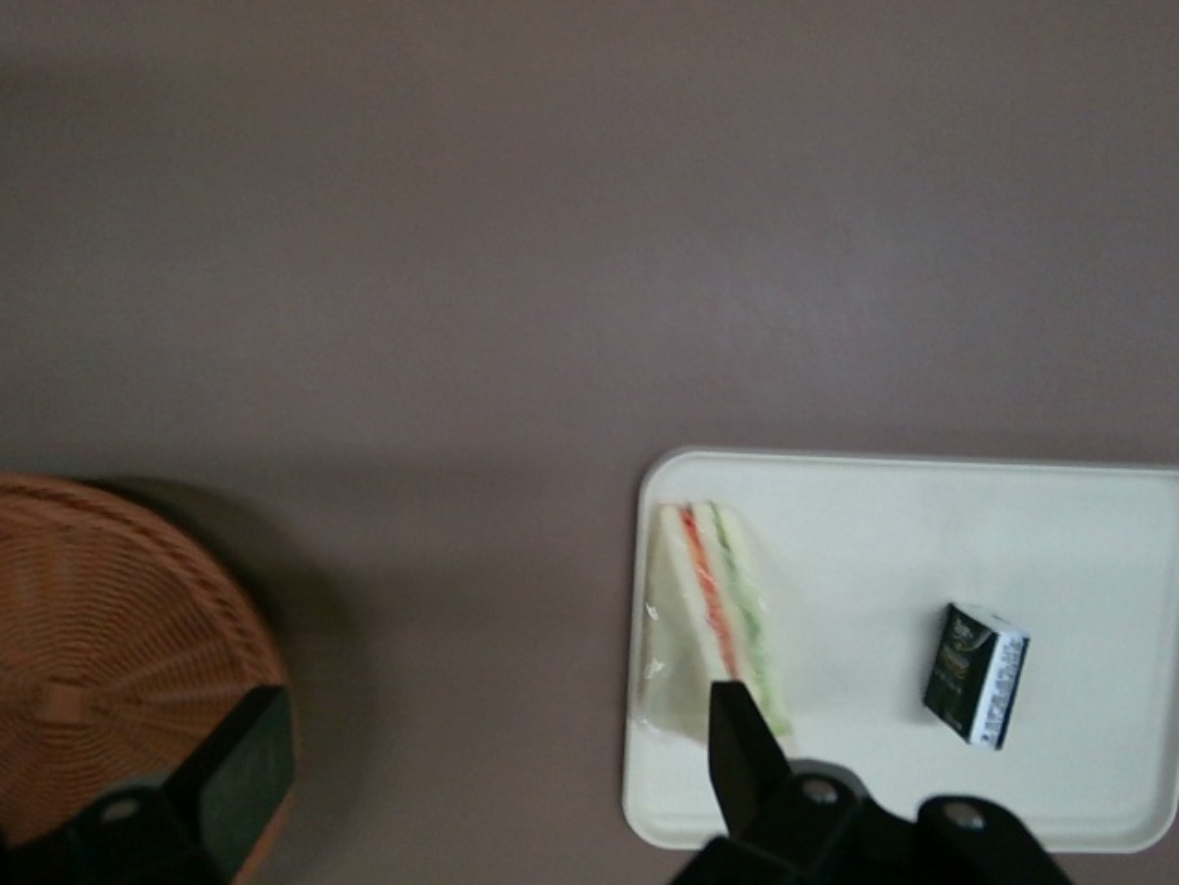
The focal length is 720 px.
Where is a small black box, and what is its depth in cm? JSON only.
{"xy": [975, 673], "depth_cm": 43.0}
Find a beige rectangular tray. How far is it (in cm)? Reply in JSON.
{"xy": [1087, 535], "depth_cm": 46.7}
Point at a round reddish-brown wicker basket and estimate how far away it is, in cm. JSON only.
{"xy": [93, 646], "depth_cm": 43.0}
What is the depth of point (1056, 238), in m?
0.447
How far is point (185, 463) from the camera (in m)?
0.437
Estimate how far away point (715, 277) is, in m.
0.441
